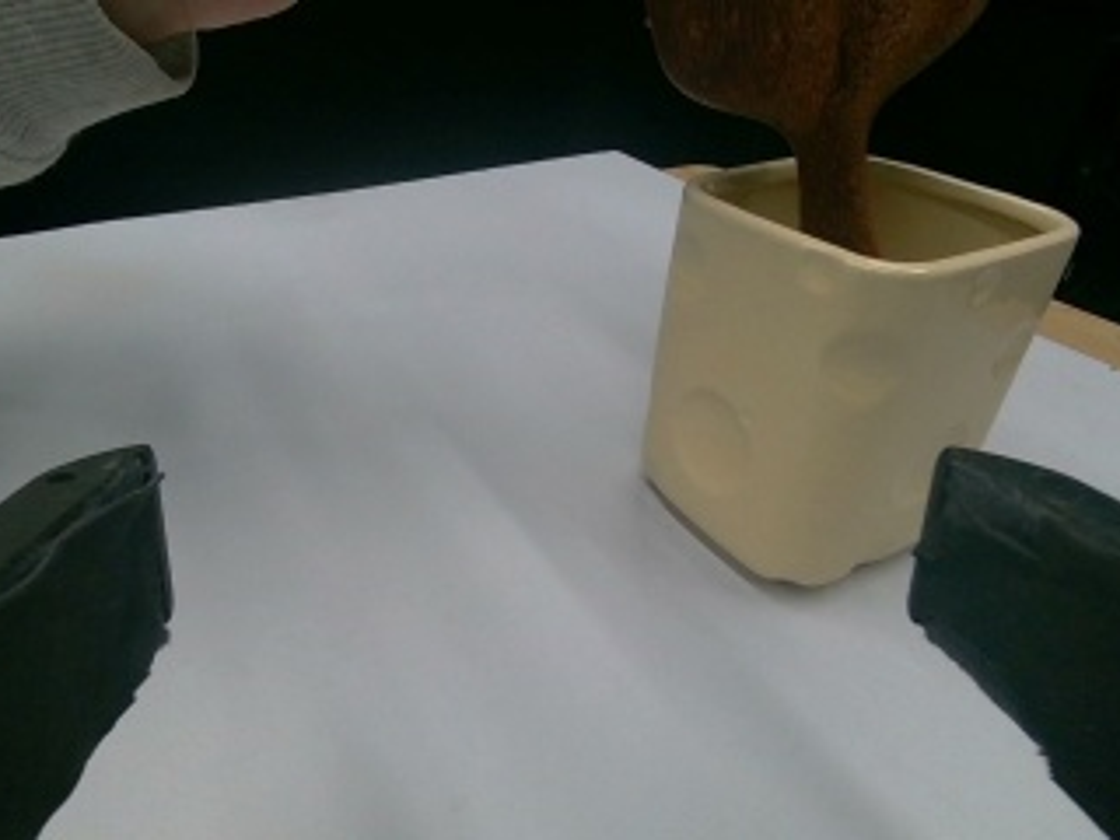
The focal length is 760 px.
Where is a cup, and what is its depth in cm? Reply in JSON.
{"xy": [834, 365], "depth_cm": 18.7}
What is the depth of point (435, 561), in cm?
24.7
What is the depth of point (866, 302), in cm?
17.7
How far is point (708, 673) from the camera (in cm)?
21.0
